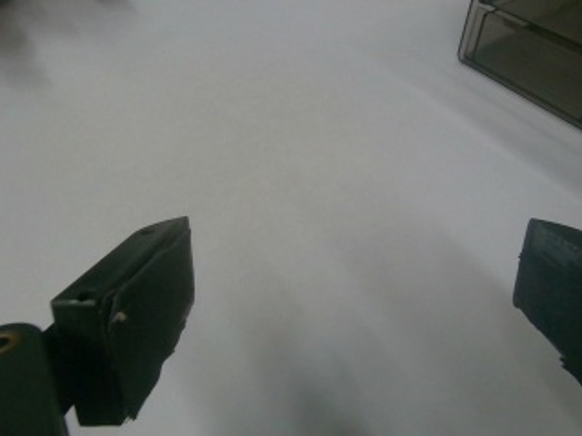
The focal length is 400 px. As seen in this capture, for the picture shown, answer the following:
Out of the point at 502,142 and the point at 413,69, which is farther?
the point at 413,69

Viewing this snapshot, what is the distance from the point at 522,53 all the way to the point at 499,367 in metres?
0.166

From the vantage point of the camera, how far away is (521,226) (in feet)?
0.538

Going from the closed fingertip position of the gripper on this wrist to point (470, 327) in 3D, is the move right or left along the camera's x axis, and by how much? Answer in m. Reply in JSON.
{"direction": "right", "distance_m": 0.050}

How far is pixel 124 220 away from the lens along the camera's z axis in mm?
189

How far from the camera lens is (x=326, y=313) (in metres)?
0.151

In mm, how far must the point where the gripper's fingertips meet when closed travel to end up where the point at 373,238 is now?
60

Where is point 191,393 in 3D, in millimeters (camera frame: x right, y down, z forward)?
(-34, 61, 139)

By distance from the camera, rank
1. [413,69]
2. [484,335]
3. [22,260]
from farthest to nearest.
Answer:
[413,69] → [22,260] → [484,335]

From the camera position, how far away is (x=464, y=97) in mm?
217

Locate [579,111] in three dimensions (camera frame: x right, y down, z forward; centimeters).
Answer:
(14.7, -5.4, 19.1)

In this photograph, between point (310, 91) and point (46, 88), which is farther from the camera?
point (46, 88)

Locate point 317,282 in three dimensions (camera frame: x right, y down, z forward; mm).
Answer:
(11, 26, 159)

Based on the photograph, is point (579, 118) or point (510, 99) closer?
point (579, 118)

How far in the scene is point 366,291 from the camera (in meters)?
0.154

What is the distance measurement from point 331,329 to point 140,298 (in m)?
0.090

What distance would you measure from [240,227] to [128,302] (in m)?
0.111

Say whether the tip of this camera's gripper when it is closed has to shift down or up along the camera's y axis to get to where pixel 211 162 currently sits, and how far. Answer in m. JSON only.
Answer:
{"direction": "up", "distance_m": 0.035}

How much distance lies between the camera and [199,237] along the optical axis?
0.178 metres

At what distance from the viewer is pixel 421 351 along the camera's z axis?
0.453 ft

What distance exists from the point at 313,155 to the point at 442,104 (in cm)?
8.1

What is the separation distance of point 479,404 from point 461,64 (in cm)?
19.5

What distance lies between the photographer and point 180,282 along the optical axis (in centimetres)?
8.7

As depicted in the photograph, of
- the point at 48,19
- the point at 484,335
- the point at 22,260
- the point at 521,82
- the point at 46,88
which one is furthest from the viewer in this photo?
the point at 48,19

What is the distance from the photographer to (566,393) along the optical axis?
12.5 centimetres

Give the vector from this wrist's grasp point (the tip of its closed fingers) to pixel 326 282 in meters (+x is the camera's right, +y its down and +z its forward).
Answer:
(-0.001, 0.019, 0.047)

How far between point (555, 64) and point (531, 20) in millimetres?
25
